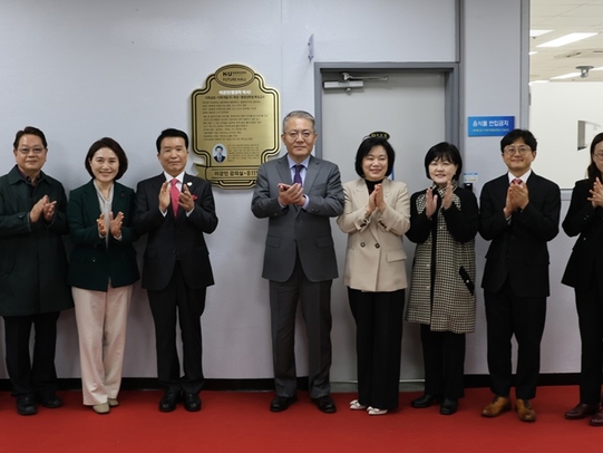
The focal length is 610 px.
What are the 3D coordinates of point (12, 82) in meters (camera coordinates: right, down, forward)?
(-1.97, -0.98, 4.07)

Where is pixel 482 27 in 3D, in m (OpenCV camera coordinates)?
(1.22, -1.35, 4.19)

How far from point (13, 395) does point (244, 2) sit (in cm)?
297

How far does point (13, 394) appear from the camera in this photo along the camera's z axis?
3.74 metres

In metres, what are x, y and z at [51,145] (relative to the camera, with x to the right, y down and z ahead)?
(-1.71, -0.55, 4.10)

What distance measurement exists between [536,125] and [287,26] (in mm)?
1911

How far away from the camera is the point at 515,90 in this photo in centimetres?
424

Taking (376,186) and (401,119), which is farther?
(401,119)

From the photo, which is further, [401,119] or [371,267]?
[401,119]

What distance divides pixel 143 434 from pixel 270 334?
1.18 m

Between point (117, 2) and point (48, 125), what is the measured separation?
3.14ft

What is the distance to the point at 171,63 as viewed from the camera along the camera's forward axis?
13.5 ft

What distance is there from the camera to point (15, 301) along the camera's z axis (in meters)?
3.62

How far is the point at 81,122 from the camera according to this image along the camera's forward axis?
4.11 meters

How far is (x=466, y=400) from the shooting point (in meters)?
4.01

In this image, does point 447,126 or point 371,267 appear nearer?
point 371,267

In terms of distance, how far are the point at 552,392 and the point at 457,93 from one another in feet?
7.01

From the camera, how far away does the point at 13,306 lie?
11.9 ft

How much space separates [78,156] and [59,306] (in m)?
1.05

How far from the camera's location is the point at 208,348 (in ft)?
13.9

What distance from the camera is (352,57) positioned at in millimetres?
4195
